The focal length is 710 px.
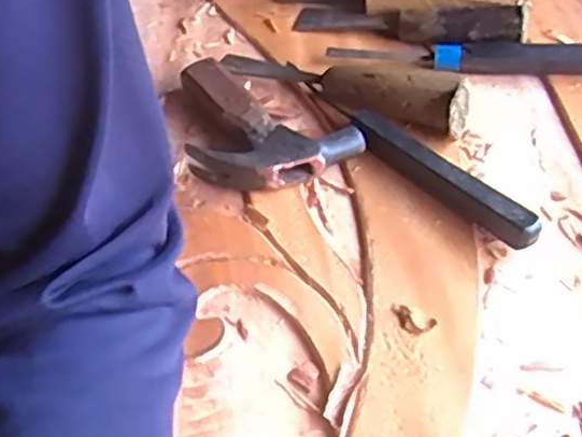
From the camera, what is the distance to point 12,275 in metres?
0.293

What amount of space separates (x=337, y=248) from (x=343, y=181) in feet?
0.203

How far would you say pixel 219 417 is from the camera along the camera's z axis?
0.366 metres

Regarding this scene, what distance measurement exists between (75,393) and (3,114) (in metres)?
0.108

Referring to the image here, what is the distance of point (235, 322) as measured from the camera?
404 mm

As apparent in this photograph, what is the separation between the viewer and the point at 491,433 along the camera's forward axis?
0.346 meters

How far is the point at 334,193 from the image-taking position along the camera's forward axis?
46.7cm

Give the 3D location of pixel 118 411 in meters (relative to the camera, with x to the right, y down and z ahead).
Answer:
(-0.065, 0.073, 0.284)

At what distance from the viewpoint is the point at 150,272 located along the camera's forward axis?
30.3cm

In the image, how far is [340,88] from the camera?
51.2 centimetres

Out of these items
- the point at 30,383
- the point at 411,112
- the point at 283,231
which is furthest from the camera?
the point at 411,112

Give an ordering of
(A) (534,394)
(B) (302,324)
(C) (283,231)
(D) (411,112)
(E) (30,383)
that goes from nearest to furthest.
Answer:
(E) (30,383) → (A) (534,394) → (B) (302,324) → (C) (283,231) → (D) (411,112)

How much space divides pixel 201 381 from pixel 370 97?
228 millimetres

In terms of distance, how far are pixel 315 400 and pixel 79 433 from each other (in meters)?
0.129

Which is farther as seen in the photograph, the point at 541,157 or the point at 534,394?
the point at 541,157

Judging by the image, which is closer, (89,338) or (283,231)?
(89,338)

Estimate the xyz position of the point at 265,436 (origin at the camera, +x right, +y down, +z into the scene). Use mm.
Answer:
(-12, 106, 357)

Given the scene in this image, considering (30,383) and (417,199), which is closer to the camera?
(30,383)

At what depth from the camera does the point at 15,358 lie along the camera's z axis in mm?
295

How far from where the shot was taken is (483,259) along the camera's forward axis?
1.377 feet

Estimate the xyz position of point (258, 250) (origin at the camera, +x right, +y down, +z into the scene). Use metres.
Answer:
(-0.018, 0.018, 0.436)

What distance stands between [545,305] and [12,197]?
0.283 meters

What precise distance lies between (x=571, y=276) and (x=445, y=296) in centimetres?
7.7
